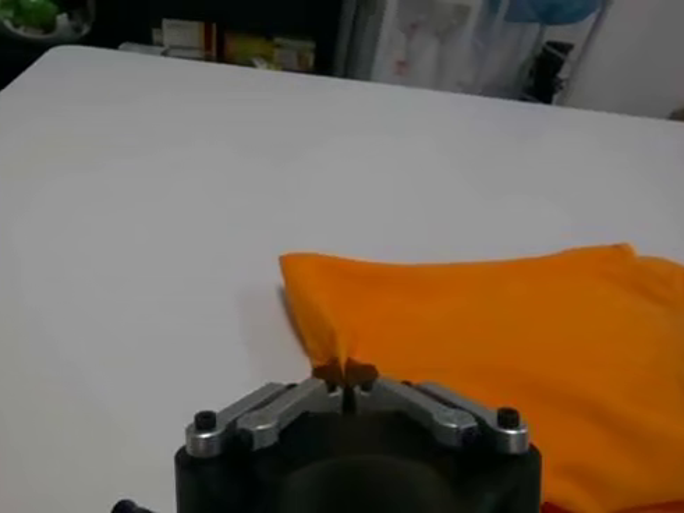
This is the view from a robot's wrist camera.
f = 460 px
Comparing the point at column 425, row 77 and the point at column 162, row 363, the more distant object is the point at column 425, row 77.
Comparing the point at column 181, row 244 and the point at column 422, row 35, the more distant object is the point at column 422, row 35.
Comparing the point at column 77, row 469 and the point at column 400, row 55, the more distant object is the point at column 400, row 55.
Seen from the camera, the point at column 485, row 121 lies at a depth of 58.2 centimeters.
A straight line from the point at column 77, row 469 to the point at column 485, row 121 would be 55.4 centimeters long.
